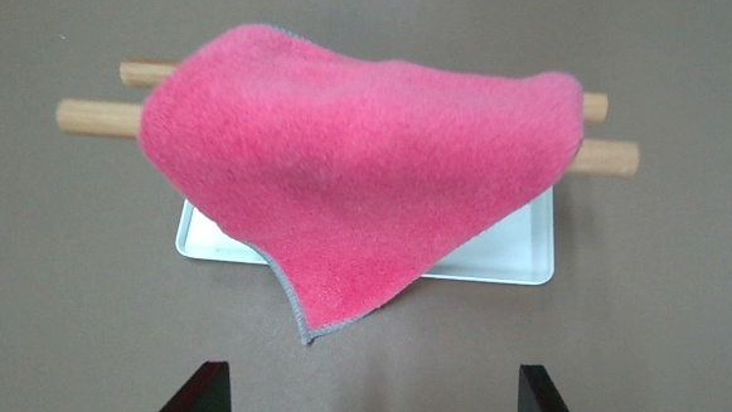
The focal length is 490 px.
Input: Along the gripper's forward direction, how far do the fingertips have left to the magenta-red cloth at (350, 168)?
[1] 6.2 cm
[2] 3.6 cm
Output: 2
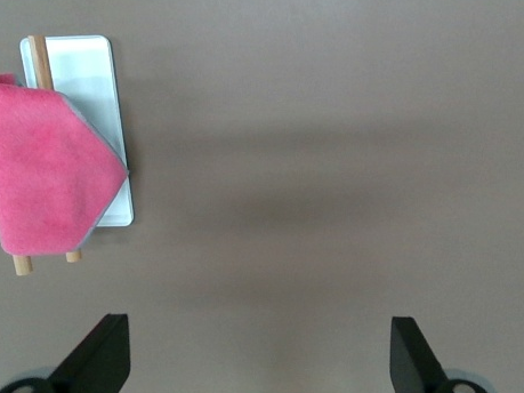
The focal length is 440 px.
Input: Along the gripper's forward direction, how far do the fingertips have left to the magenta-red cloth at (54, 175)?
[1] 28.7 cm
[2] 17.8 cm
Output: 1
